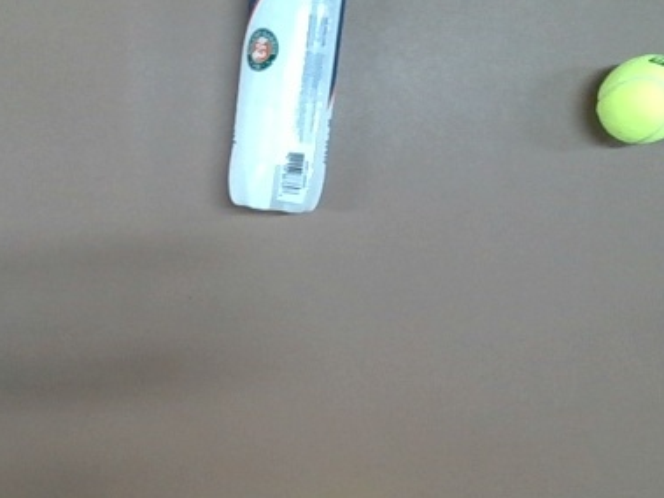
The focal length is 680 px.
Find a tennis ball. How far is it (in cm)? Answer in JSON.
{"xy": [649, 95], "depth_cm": 50.6}
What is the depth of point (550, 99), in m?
0.560
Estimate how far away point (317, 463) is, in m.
0.639
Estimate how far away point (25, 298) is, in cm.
60.4
